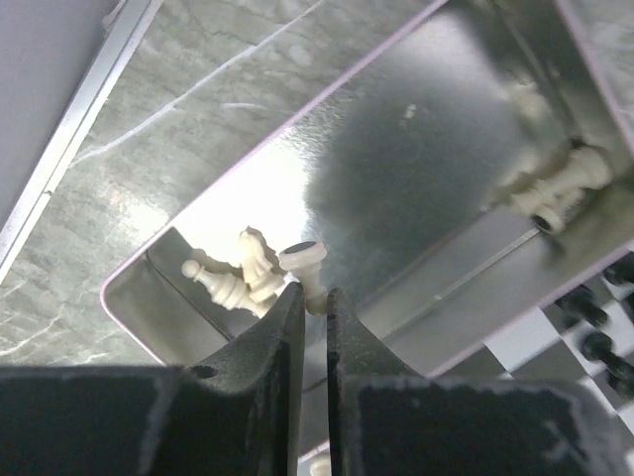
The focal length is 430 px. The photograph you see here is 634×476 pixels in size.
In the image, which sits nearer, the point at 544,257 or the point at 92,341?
the point at 544,257

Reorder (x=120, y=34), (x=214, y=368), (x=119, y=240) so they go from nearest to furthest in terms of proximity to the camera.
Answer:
(x=214, y=368)
(x=120, y=34)
(x=119, y=240)

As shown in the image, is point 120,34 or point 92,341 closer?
point 120,34

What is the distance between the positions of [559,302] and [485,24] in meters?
0.131

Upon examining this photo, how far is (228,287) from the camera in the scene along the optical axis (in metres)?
0.203

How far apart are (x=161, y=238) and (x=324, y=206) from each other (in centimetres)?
7.8

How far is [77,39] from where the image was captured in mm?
180

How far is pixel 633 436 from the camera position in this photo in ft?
0.745

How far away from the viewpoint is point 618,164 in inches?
6.43

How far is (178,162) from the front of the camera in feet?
0.640

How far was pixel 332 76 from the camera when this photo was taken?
18.3 cm

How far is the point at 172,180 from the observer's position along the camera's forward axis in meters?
0.198

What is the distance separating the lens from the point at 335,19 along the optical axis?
0.575 ft

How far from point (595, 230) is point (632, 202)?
19 millimetres

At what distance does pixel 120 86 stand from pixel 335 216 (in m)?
0.108

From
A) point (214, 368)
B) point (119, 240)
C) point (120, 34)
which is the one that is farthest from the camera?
point (119, 240)

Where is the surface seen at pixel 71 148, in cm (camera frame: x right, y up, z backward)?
(-10.8, 4.0, -19.4)

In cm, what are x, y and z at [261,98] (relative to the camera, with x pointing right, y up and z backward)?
(-2.4, 6.0, -18.6)

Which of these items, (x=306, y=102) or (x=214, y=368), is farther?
(x=306, y=102)

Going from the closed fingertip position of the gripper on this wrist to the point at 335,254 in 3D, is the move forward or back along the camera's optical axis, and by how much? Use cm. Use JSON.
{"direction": "forward", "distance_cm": 5.8}

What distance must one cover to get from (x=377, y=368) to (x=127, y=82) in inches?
6.57

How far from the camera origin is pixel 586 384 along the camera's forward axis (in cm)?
21.5

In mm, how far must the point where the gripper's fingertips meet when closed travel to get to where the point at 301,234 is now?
59

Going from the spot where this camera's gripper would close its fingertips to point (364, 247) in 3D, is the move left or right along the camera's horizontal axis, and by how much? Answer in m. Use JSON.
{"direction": "right", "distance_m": 0.022}

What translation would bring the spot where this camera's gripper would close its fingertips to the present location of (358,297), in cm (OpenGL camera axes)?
(2.0, -1.2, -6.6)

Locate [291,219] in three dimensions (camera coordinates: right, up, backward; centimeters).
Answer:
(-1.2, 0.9, -20.2)

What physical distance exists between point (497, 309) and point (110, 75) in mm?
191
